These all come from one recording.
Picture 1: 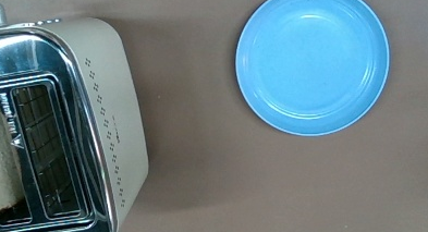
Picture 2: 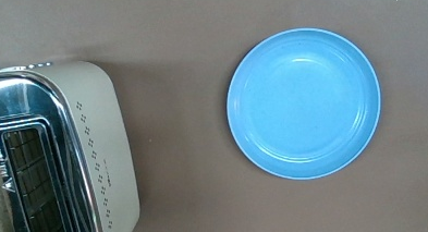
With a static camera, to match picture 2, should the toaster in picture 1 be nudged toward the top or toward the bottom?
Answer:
toward the bottom
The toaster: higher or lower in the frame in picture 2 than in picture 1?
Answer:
lower
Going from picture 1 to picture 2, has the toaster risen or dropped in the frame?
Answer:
dropped
